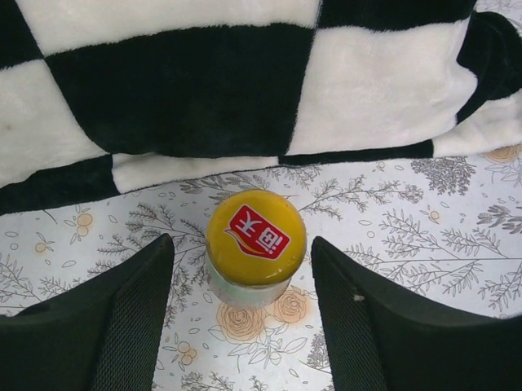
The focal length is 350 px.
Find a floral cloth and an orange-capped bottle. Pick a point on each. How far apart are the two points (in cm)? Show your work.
Floral cloth: at (469, 227), depth ~ 30.8 cm
Orange-capped bottle: at (255, 231), depth ~ 11.1 cm
Difference in the image plane ~ 19.4 cm
Depth difference = 30.8 - 11.1 = 19.7 cm
Total distance = sqrt(difference in the image plane**2 + depth difference**2) = sqrt(19.4**2 + 19.7**2) = 27.6 cm
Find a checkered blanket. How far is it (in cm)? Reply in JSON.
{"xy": [80, 101], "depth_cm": 20.2}
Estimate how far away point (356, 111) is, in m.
0.246
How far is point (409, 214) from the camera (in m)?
0.310
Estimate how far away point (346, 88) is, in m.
0.226
